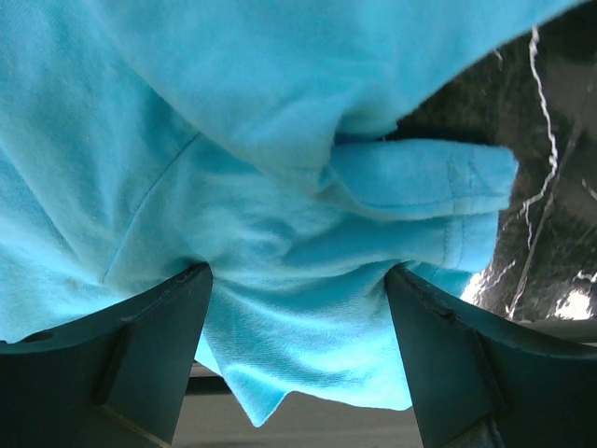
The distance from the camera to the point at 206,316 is 14.8cm.
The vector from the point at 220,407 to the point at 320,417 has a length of 5.8cm.
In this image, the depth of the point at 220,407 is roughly 20.4cm.
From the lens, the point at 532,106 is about 11.6cm away.
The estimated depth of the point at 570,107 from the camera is 11.6cm.
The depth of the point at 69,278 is 14.0cm.
